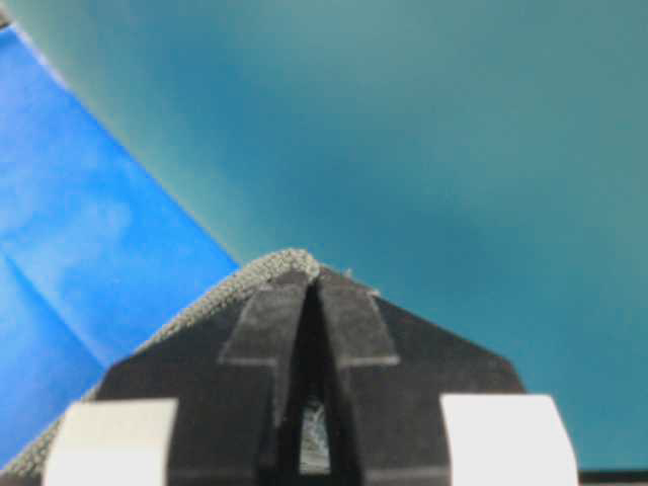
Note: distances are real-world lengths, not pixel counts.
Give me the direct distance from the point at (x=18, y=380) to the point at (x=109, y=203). Approximately 15.6cm.
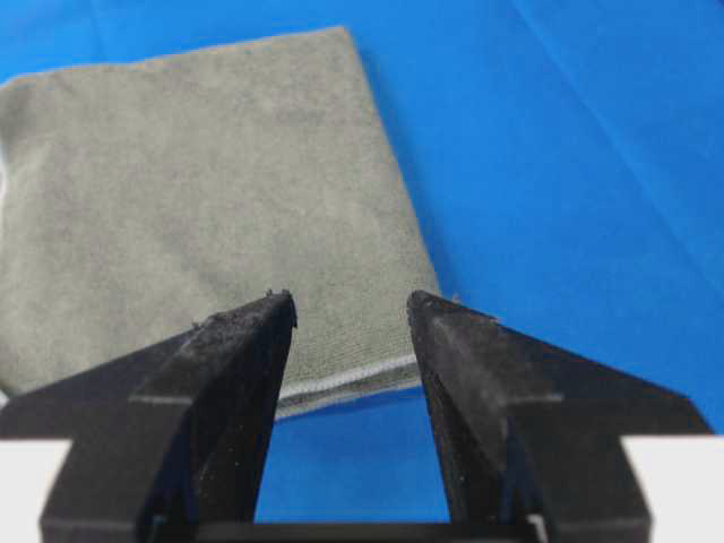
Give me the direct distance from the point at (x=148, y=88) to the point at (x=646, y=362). Approximately 30.4cm.
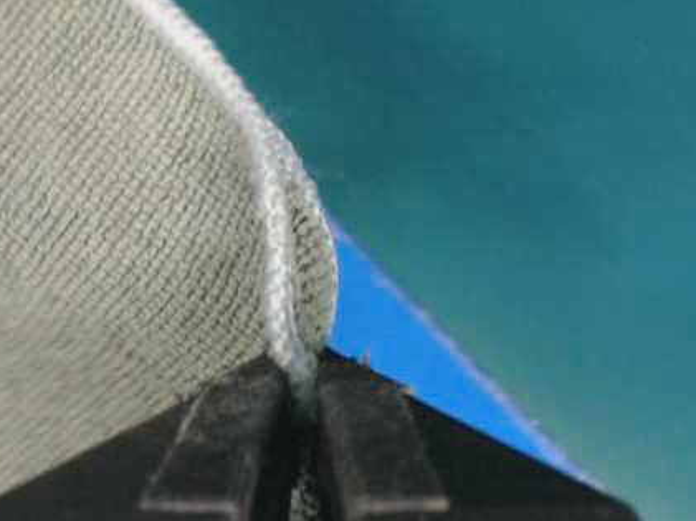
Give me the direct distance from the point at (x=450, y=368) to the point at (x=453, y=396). Approximately 0.8cm.
